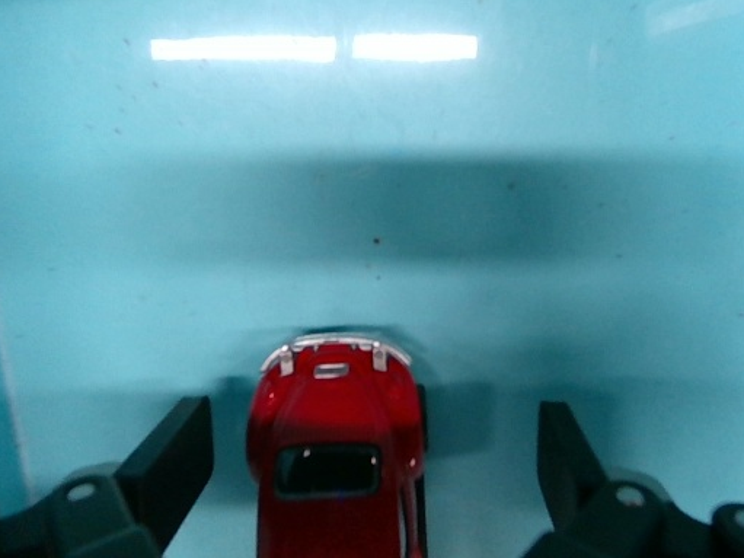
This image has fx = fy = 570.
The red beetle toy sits 13.1 cm from the camera.
